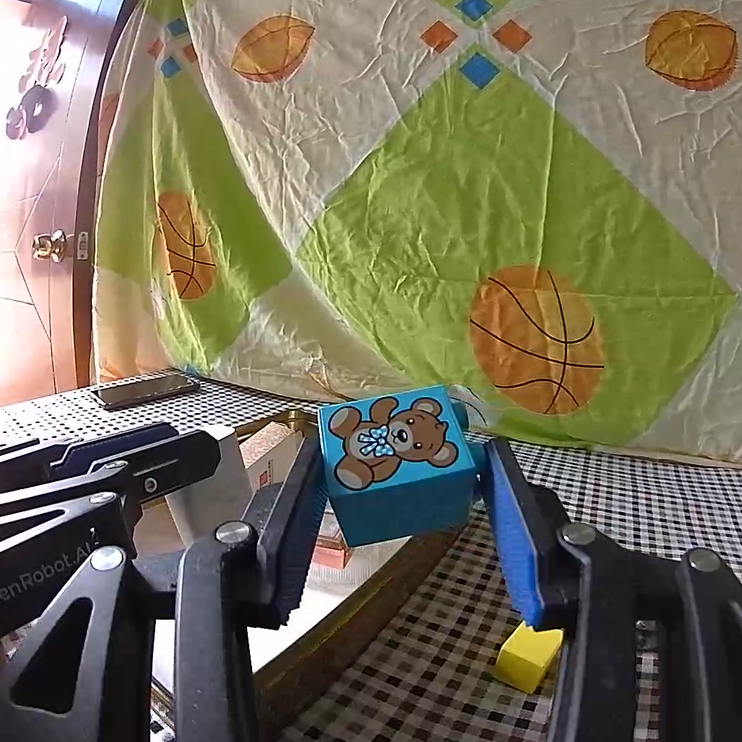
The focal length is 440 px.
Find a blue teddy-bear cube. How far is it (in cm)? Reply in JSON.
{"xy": [398, 462], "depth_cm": 10.6}
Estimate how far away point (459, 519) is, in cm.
11.3
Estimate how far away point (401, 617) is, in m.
0.22
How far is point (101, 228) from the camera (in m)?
0.62
